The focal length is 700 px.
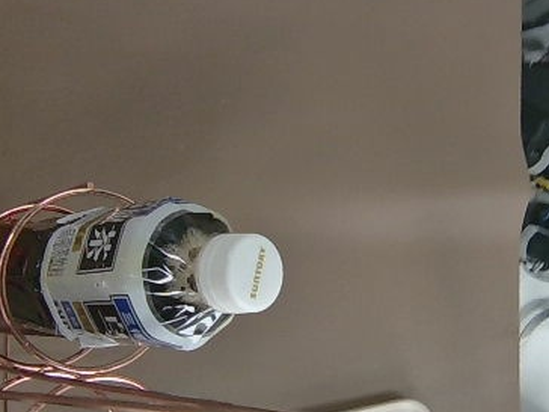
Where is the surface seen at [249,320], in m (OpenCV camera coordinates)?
(-0.019, 0.090, 0.548)

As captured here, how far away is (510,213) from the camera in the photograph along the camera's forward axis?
672 mm

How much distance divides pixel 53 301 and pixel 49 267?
0.051 feet

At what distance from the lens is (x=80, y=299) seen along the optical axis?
31.4cm

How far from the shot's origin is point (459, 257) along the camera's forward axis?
64.3 centimetres

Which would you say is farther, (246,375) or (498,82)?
(498,82)

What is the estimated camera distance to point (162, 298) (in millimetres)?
284

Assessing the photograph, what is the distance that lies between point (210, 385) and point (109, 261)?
0.263 m

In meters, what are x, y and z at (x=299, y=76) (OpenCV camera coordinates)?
(0.020, -0.104, 0.565)

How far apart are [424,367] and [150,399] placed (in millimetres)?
356

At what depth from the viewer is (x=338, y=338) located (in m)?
0.585

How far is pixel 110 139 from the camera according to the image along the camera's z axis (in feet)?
1.632

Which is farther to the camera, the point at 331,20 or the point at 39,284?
the point at 331,20

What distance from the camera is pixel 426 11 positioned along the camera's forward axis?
0.621m

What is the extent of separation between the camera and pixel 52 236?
34.5 cm

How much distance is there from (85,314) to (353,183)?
12.58 inches

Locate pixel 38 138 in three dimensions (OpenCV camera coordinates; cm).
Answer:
(-15.6, -4.5, 47.6)

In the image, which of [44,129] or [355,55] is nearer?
[44,129]

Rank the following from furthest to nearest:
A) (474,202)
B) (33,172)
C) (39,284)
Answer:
(474,202), (33,172), (39,284)

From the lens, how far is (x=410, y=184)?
61.7 cm

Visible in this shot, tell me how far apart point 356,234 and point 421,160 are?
3.70 inches

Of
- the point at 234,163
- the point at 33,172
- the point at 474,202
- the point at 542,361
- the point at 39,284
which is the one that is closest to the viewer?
the point at 39,284

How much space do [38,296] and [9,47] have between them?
0.198 meters
